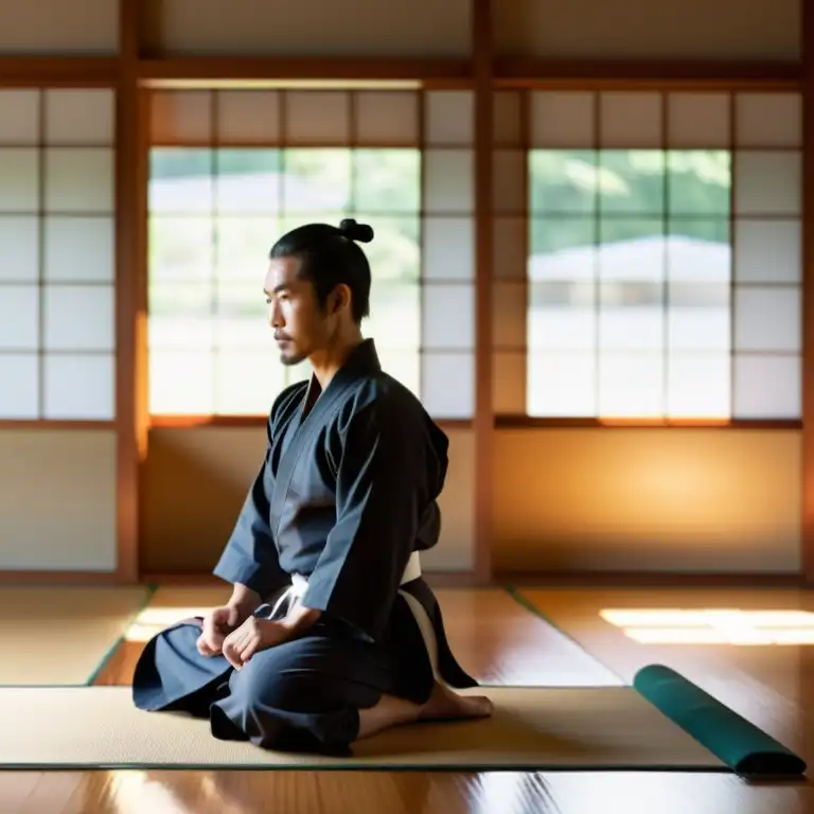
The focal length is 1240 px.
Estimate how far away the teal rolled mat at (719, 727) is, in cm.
272.7
